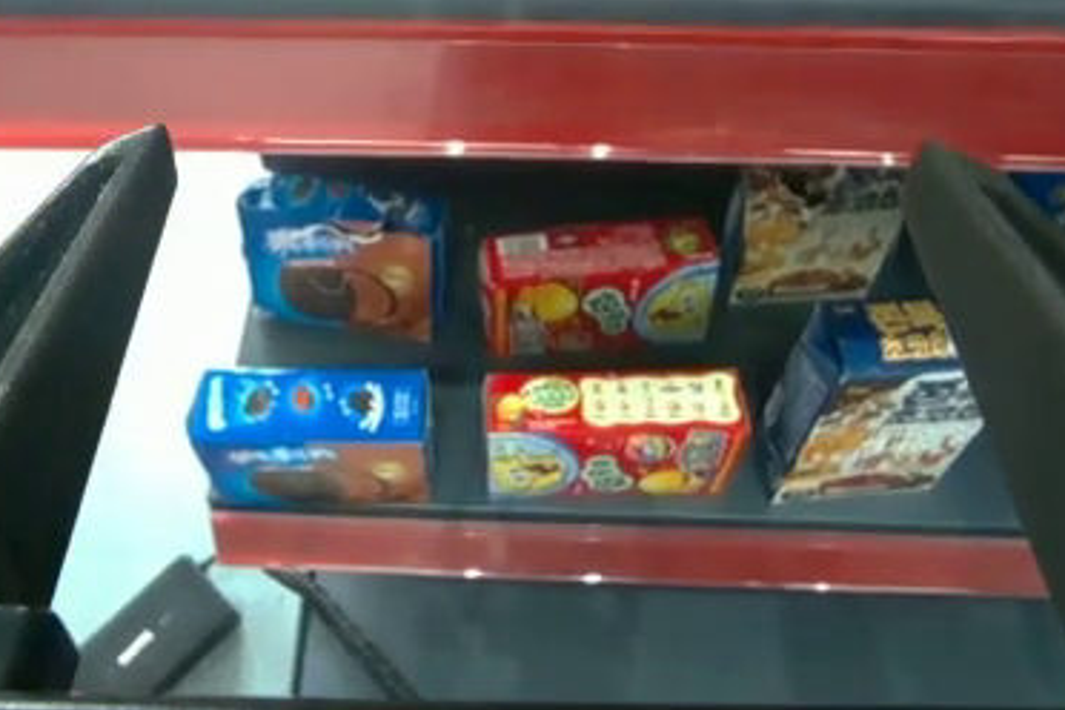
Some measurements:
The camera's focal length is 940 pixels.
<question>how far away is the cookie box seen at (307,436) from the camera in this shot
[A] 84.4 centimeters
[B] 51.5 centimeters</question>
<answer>[B]</answer>
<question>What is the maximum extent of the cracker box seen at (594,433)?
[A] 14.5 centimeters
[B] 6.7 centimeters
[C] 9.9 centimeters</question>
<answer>[A]</answer>
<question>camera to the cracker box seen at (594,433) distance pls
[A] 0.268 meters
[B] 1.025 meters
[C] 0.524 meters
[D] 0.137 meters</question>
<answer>[C]</answer>
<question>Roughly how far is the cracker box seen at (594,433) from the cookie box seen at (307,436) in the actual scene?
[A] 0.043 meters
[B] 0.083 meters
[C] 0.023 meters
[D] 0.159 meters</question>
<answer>[D]</answer>
